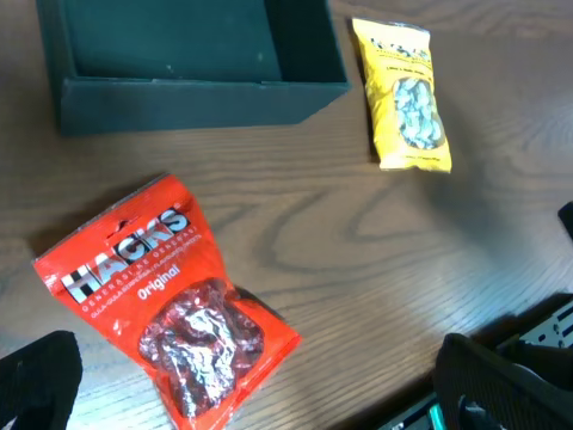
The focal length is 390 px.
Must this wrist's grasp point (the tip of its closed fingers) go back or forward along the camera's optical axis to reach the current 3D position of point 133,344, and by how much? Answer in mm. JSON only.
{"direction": "forward", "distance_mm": 135}

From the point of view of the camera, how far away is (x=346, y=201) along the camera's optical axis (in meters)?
0.382

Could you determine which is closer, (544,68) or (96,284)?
(96,284)

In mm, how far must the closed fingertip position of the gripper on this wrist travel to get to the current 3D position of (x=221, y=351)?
169

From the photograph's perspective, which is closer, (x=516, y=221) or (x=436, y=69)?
(x=436, y=69)

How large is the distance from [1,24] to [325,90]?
0.226m

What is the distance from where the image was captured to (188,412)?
0.239m

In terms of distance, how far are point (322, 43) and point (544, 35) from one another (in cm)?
58.0

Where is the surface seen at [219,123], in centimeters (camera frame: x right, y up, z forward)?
(-5.4, 7.3, 30.7)

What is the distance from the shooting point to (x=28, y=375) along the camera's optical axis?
0.072 meters

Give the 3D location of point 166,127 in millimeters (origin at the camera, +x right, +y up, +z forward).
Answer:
(-91, 66, 287)

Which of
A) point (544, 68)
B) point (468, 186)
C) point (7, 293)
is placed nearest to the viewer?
point (7, 293)

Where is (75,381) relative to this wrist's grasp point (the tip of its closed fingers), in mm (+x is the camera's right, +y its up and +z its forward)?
(-43, -7, -4)

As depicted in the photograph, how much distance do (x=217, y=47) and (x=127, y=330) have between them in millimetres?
241

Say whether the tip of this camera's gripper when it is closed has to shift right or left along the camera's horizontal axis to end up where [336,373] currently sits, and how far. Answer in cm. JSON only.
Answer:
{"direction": "right", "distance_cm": 5.1}

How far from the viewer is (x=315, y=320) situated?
1.113 feet

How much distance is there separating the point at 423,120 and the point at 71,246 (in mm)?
362

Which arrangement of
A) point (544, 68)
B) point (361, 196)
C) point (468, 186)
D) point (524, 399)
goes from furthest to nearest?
point (544, 68)
point (468, 186)
point (361, 196)
point (524, 399)

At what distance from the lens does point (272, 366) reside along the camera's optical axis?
0.925 feet

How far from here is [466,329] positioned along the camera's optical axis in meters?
0.445

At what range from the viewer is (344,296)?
36.0 cm

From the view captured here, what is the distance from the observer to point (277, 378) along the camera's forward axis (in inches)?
12.20

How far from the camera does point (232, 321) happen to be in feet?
0.853

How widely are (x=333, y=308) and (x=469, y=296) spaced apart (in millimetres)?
198

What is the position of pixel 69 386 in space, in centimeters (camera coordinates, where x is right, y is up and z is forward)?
(-5.2, -4.1, 8.8)

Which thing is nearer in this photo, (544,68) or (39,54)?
(39,54)

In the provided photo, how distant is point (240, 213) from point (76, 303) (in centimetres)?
14.0
